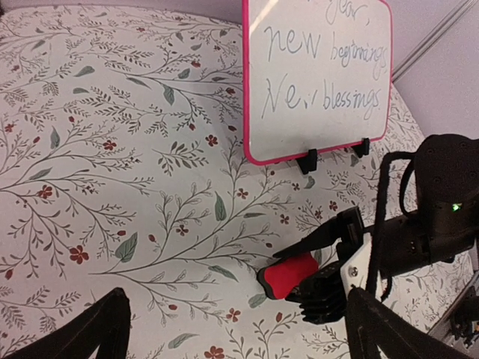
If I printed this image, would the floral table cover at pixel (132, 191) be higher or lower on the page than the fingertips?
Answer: In the image, the floral table cover at pixel (132, 191) appears higher than the fingertips.
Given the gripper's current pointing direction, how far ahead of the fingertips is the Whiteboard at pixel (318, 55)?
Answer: Still 28.2 centimeters.
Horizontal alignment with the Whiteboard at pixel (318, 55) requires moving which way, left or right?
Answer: The answer is right.
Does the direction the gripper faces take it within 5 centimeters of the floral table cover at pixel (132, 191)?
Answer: no
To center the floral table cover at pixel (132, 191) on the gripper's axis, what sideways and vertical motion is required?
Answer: In the gripper frame, pointing the fingers straight at the floral table cover at pixel (132, 191) calls for a shift of 11.2 centimeters left and 3.7 centimeters down.
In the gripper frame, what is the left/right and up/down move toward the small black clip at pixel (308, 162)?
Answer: The sideways and vertical offset from the gripper's axis to the small black clip at pixel (308, 162) is 9.7 centimeters right and 4.3 centimeters down.
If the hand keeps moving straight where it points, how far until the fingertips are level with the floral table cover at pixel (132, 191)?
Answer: The floral table cover at pixel (132, 191) is 16.0 centimeters ahead.
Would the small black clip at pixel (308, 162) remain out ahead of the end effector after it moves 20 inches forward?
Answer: no
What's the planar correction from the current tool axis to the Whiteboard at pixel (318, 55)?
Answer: The in-plane displacement from the gripper axis to the Whiteboard at pixel (318, 55) amounts to 10.7 centimeters right and 10.2 centimeters up.
